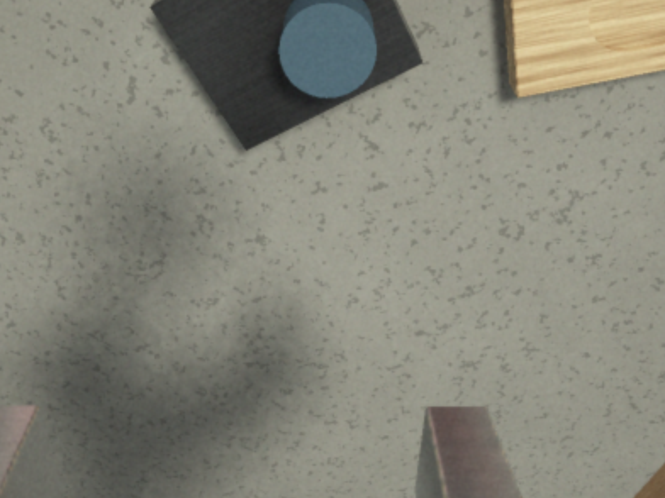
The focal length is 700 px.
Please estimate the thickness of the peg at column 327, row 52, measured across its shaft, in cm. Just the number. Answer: 2.8
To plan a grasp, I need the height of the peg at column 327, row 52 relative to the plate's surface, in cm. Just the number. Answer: 1.9
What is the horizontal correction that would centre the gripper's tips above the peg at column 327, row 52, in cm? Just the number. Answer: 2.0
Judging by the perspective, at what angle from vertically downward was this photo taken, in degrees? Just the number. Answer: 35
